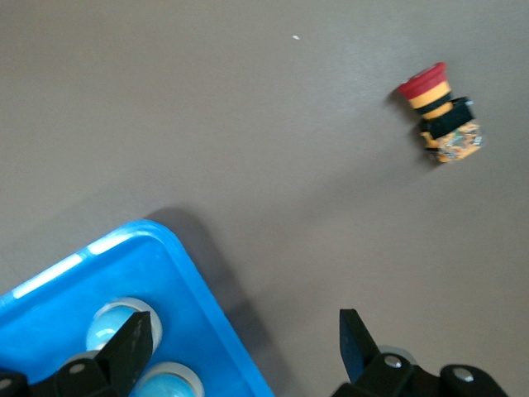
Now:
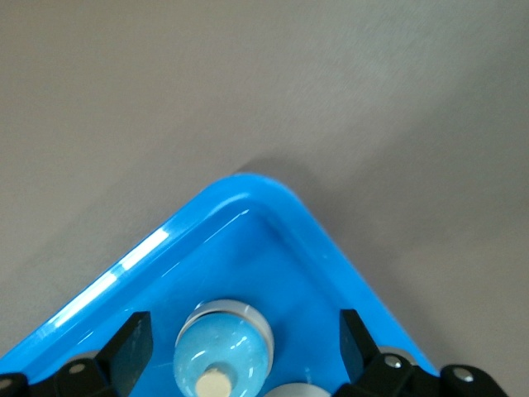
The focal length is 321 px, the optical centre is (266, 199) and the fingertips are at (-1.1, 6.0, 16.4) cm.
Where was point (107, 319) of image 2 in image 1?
[50, 300]
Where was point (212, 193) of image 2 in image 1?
[127, 229]
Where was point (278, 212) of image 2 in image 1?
[169, 249]
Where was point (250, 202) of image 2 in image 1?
[152, 238]
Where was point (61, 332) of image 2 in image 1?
[17, 303]
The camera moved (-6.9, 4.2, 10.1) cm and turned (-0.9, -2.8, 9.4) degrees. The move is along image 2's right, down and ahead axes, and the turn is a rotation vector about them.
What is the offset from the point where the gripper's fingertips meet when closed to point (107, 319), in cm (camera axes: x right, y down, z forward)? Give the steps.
In image 1: (50, 300)
Lens distortion: small, but there's too little parallax to triangulate reliably
Depth by eye ≈ 21.5 cm
Right of the camera = (x - centre x) · depth / focal length = (107 - 266) · 21.5 / 321 = -10.6 cm
Down from the camera = (y - centre y) · depth / focal length = (319 - 199) · 21.5 / 321 = 8.0 cm
From the fingertips = (right, down, depth) - fingertips = (-10.6, 8.0, 21.5) - (-1.1, 6.0, 16.4) = (-9.5, 2.0, 5.1) cm
Would closing now pinch that exact spot? no
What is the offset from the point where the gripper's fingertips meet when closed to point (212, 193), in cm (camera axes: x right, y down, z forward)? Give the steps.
In image 1: (127, 229)
Lens distortion: small
With the camera's turn undone = (127, 229) rotated by (0.9, 2.8, -9.4) degrees = (152, 244)
Shift in x = 152 - 212 = -60 px
Pixels from centre = 152 - 266 = -114 px
Depth = (focal length · move right - pixels from centre · move ahead) / shift = (321 · (-6.9) - (-114) · 10.1) / (-60) = (-2214.9 - (-1151.4)) / (-60) = -1063.5 / (-60) = 17.7 cm
Right of the camera = (x - centre x) · depth / focal length = (212 - 266) · 17.7 / 321 = -3.0 cm
Down from the camera = (y - centre y) · depth / focal length = (193 - 199) · 17.7 / 321 = -0.3 cm
From the fingertips = (right, down, depth) - fingertips = (-3.0, -0.3, 17.7) - (-1.1, 6.0, 16.4) = (-1.9, -6.3, 1.3) cm
Would closing now pinch that exact spot? no
